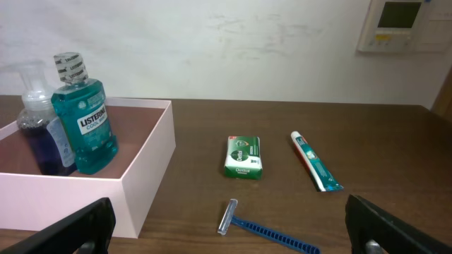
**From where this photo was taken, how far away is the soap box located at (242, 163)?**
0.346 metres

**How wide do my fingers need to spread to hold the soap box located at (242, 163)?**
0.053 metres

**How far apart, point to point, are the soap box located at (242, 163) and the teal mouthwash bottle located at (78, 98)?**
0.244 metres

